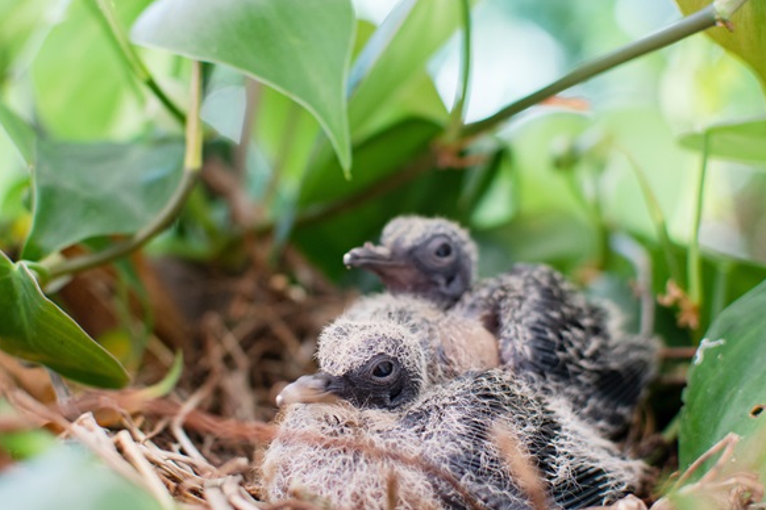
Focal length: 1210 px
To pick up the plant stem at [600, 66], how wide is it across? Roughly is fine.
5 millimeters.
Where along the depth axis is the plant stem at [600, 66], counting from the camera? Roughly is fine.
421 millimeters.
